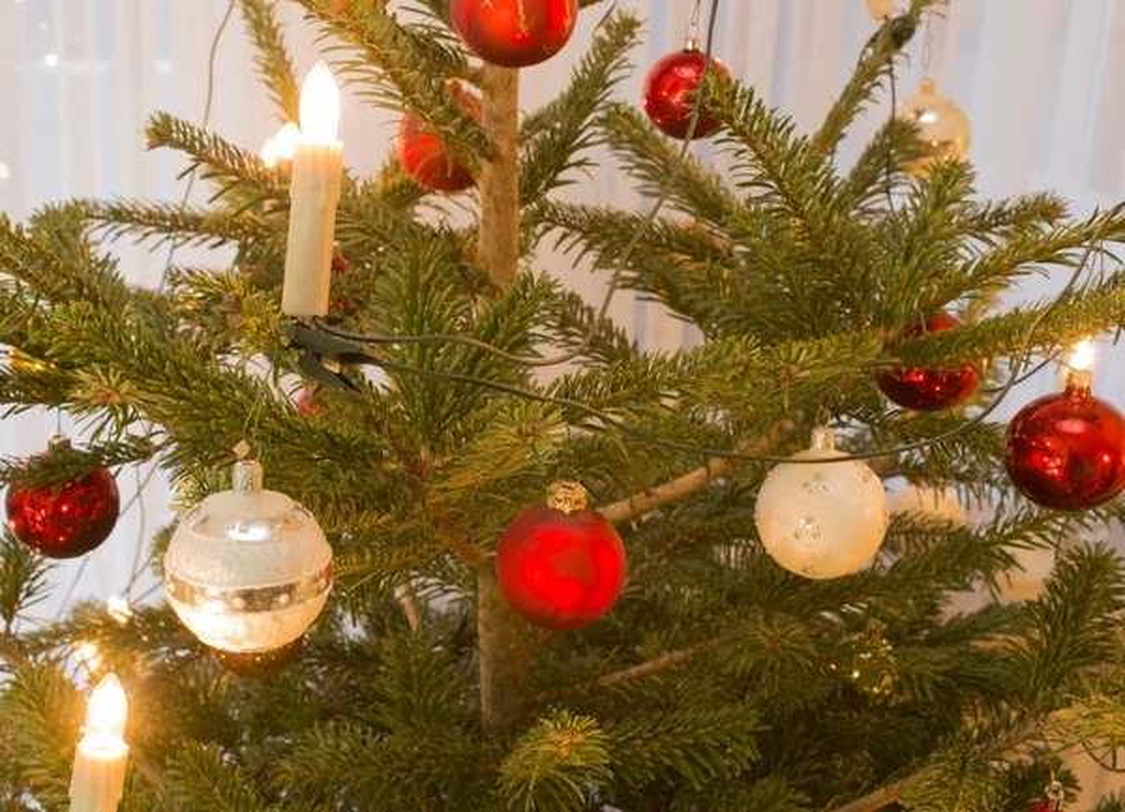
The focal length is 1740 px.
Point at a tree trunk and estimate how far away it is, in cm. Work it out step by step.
Position in the image: (499, 267)
Endpoints: (499, 70), (499, 734)
Size in the image = 734 - 70 = 664 px
True size: about 40.6 cm
Distance = focal length * true size / size in the image = 1740 * 40.6 / 664 = 106.4 cm
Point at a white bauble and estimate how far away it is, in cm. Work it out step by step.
Position in the image: (248, 567)
Endpoints: (244, 651), (252, 462)
Size in the image = sqrt((252 - 244)^2 + (651 - 462)^2) = 189 px
True size: about 8.6 cm
Distance = focal length * true size / size in the image = 1740 * 8.6 / 189 = 79.2 cm
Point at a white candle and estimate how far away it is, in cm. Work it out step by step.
Position in the image: (314, 197)
Endpoints: (304, 317), (323, 62)
Size in the image = sqrt((323 - 304)^2 + (317 - 62)^2) = 256 px
True size: about 10.7 cm
Distance = focal length * true size / size in the image = 1740 * 10.7 / 256 = 72.7 cm
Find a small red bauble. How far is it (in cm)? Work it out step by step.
Position in the image: (561, 561)
Endpoints: (557, 629), (565, 482)
Size in the image = sqrt((565 - 557)^2 + (629 - 482)^2) = 147 px
True size: about 7.4 cm
Distance = focal length * true size / size in the image = 1740 * 7.4 / 147 = 87.6 cm
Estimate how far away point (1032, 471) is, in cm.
94.4
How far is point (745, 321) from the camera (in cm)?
99.3
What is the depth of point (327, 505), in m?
0.858
